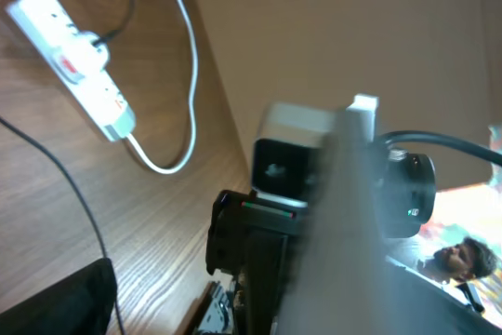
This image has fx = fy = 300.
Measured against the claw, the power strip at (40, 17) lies left.
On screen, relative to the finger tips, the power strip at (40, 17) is higher.
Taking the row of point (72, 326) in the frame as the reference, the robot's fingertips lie above it.
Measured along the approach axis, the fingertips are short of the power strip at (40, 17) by 34 cm.
